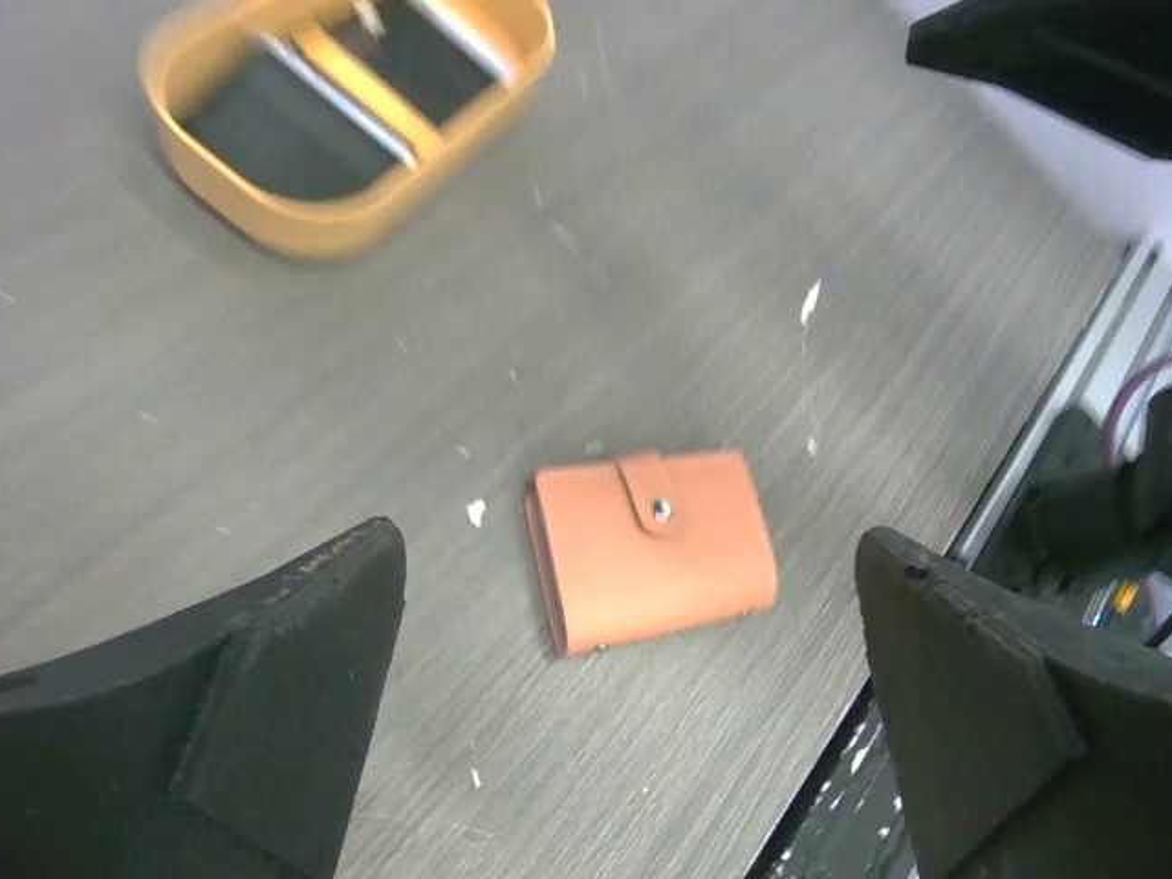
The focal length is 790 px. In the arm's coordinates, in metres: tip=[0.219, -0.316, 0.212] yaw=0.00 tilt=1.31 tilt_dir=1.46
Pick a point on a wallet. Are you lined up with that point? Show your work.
Wallet: at (654, 553)
Spot straight below the gripper: (444, 674)
Gap right in the image ≈ 0.082 m
Gap up in the image ≈ 0.053 m
Image right, in the arm's axes = (cos(yaw), sin(yaw)) = (cos(0.00), sin(0.00)) = (1.000, 0.000)
Image up, in the arm's axes = (-sin(yaw), cos(yaw)) = (0.000, 1.000)
Move = gap right × image right + gap up × image up = 0.082 × (1.000, 0.000) + 0.053 × (0.000, 1.000) = (0.082, 0.053) m
Target = tip + move = (0.219, -0.316) + (0.082, 0.053) = (0.301, -0.263) m
Length of the move = √(0.082² + 0.053²) = 0.098 m
Lined up (within 0.02 m)? 0.098 ≥ 0.02, so no
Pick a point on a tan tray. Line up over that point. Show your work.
Tan tray: at (202, 41)
Spot straight below the gripper: (444, 674)
Gap right in the image ≈ -0.133 m
Gap up in the image ≈ 0.244 m
Image right, in the arm's axes = (cos(yaw), sin(yaw)) = (cos(0.00), sin(0.00)) = (1.000, 0.000)
Image up, in the arm's axes = (-sin(yaw), cos(yaw)) = (0.000, 1.000)
Move = gap right × image right + gap up × image up = -0.133 × (1.000, 0.000) + 0.244 × (0.000, 1.000) = (-0.133, 0.244) m
Target = tip + move = (0.219, -0.316) + (-0.133, 0.244) = (0.086, -0.072) m
Length of the move = √((-0.133)² + 0.244²) = 0.278 m
Lined up already (within 0.02 m)? 0.278 ≥ 0.02, so no
